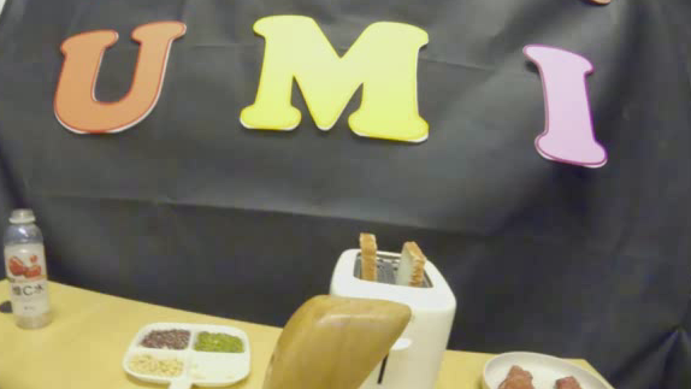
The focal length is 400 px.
I'd like the distance from the camera to the wooden spoon near (328, 373). Measure in millimetres. Return JSON.
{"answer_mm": 82}

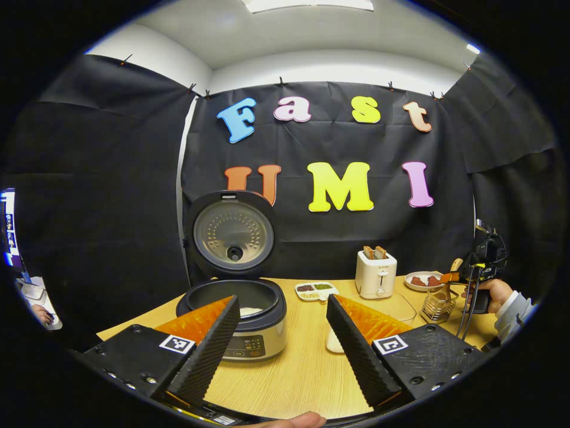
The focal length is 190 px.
I'd like the distance from the camera to the surface at (192, 144). Measure in millimetres. Return JSON.
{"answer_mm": 1045}

